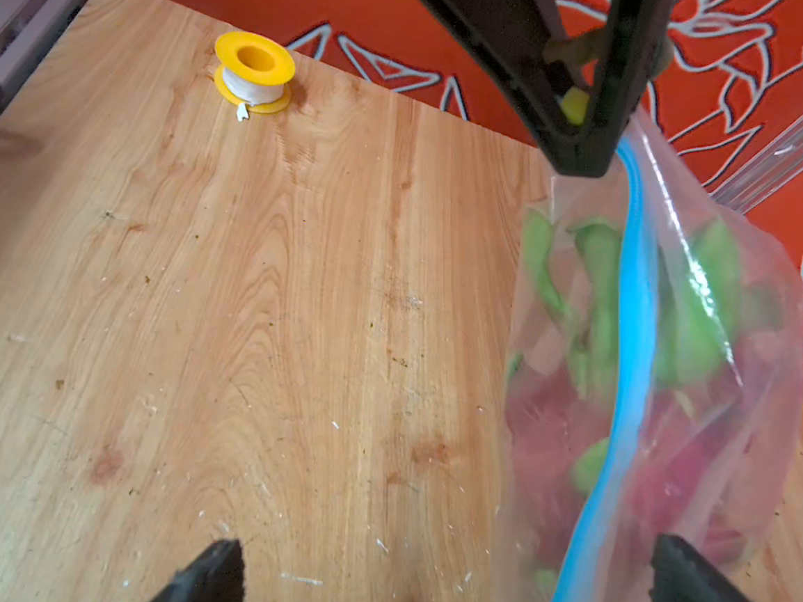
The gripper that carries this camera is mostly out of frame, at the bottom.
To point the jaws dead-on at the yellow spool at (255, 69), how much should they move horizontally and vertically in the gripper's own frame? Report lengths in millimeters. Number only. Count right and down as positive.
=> -160, -74
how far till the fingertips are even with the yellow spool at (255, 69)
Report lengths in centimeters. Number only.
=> 35.4
